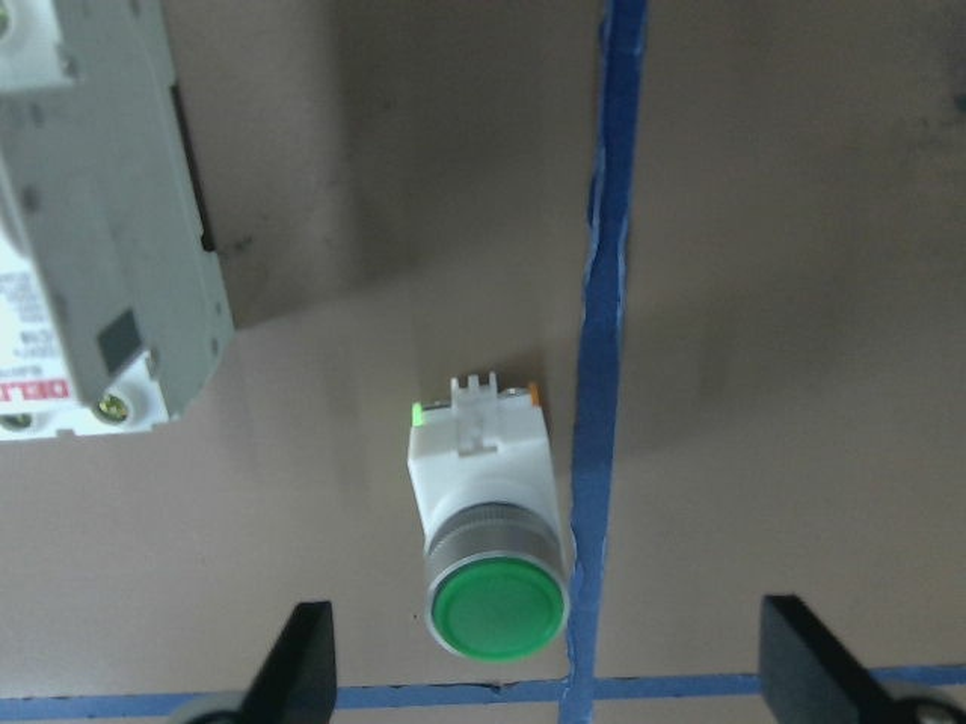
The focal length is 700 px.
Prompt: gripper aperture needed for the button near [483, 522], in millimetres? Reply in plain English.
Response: The width of the button near [483, 522] is 28 millimetres.

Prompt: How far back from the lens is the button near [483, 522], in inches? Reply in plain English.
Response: In camera coordinates, the button near [483, 522] has a depth of 5.2 inches.

